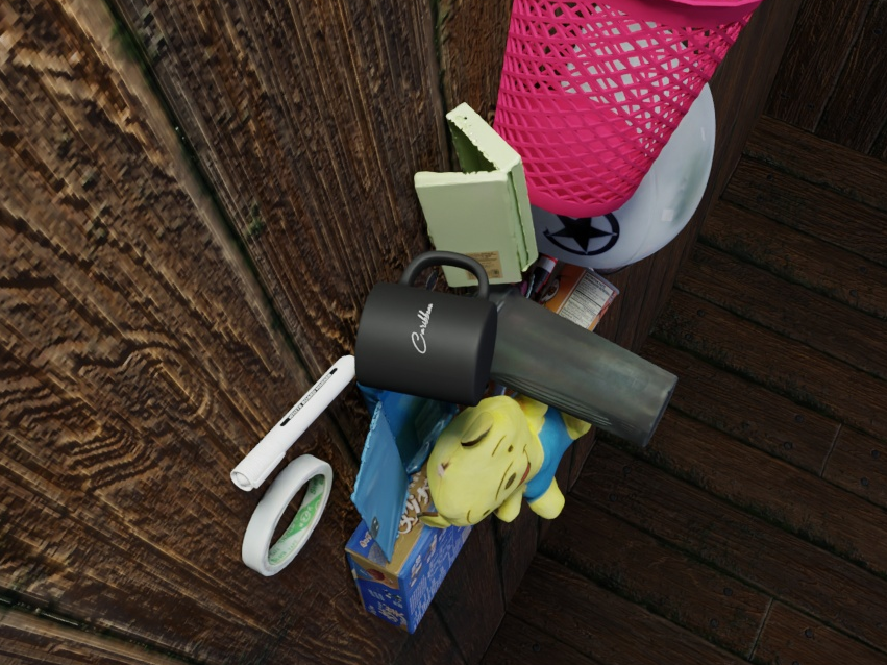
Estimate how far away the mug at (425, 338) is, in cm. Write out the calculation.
Opposite edges: (430, 250), (430, 399)
Real span: about 11.0 cm
Span in the image = 399 - 250 = 149 px
Focal length: about 960 px
Distance from the camera = focal length * real span / span in the image = 960 * 11.0 / 149 = 70.9 cm
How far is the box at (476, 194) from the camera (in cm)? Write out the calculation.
Opposite edges: (461, 103), (497, 285)
Real span: about 14.6 cm
Span in the image = sqrt((497 - 461)^2 + (285 - 103)^2) = 186 px
Distance from the camera = focal length * real span / span in the image = 960 * 14.6 / 186 = 75.4 cm
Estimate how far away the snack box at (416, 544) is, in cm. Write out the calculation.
Opposite edges: (428, 487), (362, 604)
Real span: about 14.5 cm
Span in the image = sqrt((428 - 362)^2 + (604 - 487)^2) = 134 px
Distance from the camera = focal length * real span / span in the image = 960 * 14.5 / 134 = 103.9 cm
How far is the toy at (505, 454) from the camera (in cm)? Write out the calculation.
Opposite edges: (442, 430), (589, 430)
Real span: about 14.4 cm
Span in the image = 589 - 442 = 147 px
Distance from the camera = focal length * real span / span in the image = 960 * 14.4 / 147 = 94.0 cm
